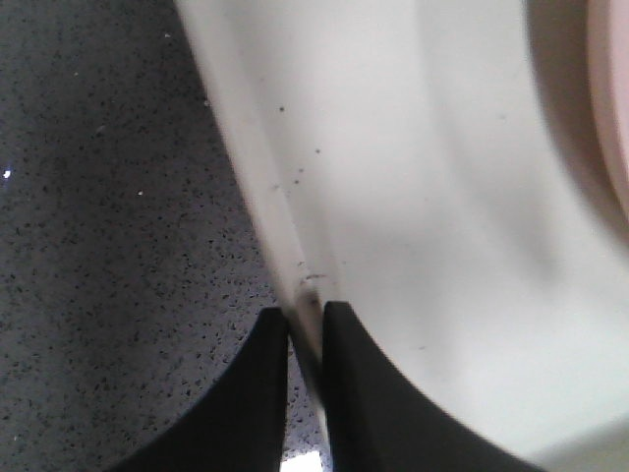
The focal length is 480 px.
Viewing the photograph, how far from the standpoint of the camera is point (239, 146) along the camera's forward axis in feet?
0.46

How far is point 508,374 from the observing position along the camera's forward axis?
0.15m

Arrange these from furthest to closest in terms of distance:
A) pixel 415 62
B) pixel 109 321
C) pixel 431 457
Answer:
1. pixel 109 321
2. pixel 415 62
3. pixel 431 457

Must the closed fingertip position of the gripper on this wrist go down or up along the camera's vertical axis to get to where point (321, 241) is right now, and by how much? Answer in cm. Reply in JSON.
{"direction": "up", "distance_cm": 2.2}

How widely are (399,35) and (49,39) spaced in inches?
7.80

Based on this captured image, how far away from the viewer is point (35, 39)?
246mm

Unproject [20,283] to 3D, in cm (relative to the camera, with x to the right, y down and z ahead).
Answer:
(-13.6, 3.4, 23.2)

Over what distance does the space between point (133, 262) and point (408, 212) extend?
0.15m

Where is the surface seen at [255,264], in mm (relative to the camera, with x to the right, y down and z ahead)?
(-25, 25, 243)

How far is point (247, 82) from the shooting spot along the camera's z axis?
12.9cm

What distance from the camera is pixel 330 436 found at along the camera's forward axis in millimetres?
107

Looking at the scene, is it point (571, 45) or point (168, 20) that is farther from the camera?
point (168, 20)

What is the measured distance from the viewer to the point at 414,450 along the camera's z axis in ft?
0.21

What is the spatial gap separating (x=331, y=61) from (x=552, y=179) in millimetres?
72

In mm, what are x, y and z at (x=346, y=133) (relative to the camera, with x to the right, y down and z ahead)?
(11, -22, 133)

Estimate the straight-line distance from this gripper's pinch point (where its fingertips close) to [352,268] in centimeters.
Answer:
2.6

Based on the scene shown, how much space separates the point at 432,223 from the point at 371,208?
0.02 m

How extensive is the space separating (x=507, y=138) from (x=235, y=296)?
5.96 inches

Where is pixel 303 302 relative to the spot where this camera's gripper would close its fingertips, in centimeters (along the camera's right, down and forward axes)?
(-0.1, -0.5, 1.7)

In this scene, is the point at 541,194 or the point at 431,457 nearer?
the point at 431,457

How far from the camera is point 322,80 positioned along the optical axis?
130mm

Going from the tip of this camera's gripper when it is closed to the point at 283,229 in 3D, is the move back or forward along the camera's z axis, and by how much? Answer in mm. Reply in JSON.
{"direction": "forward", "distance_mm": 20}

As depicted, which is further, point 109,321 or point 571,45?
point 109,321

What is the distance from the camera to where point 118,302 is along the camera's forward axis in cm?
23.5

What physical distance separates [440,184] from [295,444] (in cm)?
16.1

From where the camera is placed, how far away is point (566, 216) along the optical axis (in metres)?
0.14

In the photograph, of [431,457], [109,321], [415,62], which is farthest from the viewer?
[109,321]
